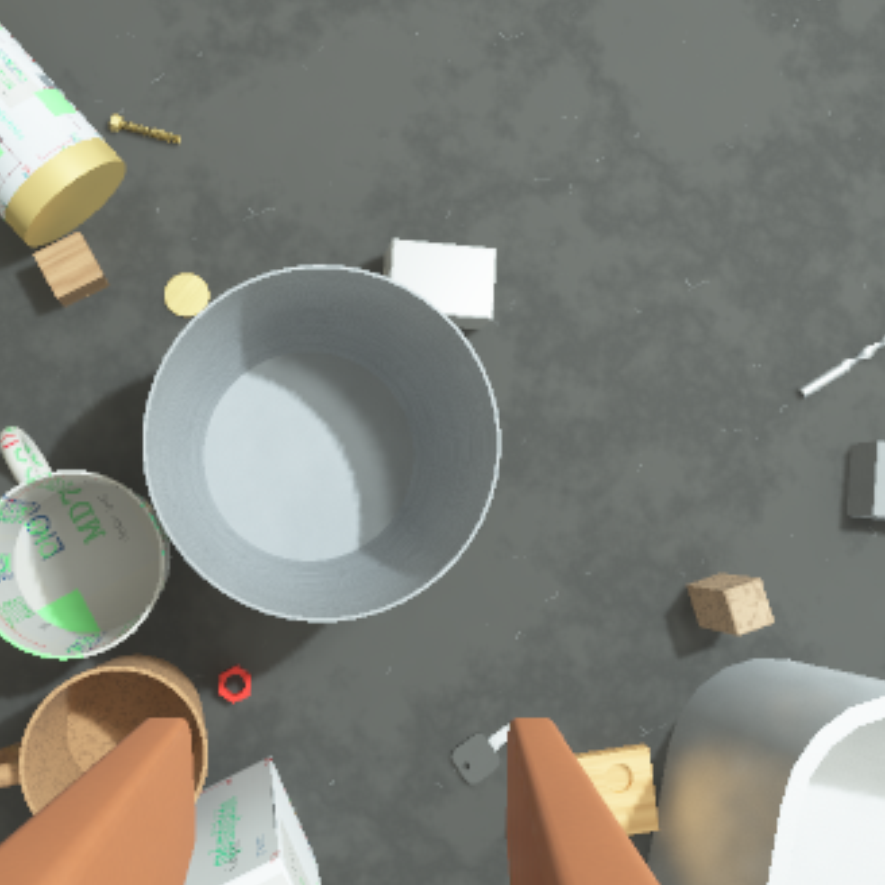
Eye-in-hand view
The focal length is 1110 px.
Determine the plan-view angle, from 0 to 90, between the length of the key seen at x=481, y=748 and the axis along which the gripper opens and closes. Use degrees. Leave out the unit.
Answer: 34
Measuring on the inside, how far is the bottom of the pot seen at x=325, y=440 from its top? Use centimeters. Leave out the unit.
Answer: 12.0
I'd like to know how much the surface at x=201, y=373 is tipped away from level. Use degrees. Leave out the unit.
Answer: 79
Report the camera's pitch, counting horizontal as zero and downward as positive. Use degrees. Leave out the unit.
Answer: 79
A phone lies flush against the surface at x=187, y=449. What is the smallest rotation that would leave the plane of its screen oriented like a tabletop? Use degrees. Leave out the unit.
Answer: 75
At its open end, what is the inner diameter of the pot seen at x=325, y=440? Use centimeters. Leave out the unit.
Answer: 14.9
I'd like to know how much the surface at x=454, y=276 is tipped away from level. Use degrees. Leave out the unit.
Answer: 0
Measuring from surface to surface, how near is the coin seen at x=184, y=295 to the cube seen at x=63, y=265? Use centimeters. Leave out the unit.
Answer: 2.9
